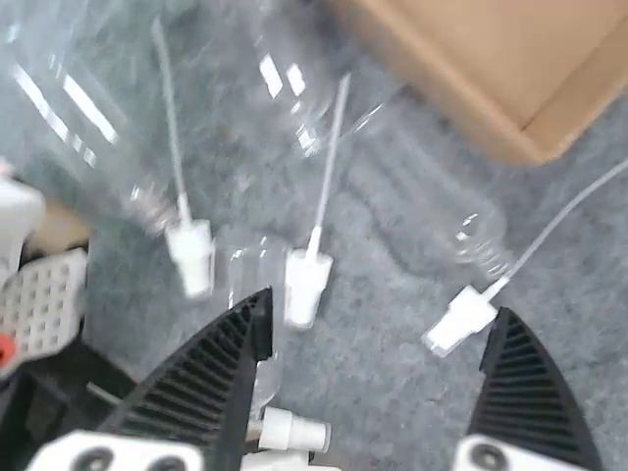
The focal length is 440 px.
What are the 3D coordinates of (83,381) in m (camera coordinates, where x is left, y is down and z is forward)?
(0.146, 0.088, 0.272)

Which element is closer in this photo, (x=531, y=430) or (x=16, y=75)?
(x=531, y=430)

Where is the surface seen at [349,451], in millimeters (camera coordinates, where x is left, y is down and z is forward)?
(-17, 137, 283)

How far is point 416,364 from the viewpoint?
271mm

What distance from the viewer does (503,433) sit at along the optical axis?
83 mm

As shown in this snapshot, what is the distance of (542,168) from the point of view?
0.818 ft

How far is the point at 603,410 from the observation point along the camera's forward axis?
276 mm

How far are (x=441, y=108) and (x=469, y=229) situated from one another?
0.071 m

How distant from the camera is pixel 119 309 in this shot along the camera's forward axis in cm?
26.6

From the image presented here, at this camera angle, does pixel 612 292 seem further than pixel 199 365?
Yes

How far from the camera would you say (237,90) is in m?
0.247

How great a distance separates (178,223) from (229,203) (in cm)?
3.1

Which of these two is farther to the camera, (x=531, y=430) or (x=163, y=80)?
(x=163, y=80)

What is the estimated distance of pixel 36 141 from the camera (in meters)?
0.250

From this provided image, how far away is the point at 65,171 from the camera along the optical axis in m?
0.254

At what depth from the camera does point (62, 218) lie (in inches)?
9.95

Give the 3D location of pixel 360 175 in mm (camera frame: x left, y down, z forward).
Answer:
(-22, -35, 251)

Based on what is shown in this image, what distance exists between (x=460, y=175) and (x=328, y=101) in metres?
0.085

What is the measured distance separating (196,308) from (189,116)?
11.2 centimetres

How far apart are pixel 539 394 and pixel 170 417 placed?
0.074 meters

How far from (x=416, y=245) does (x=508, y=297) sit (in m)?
0.064
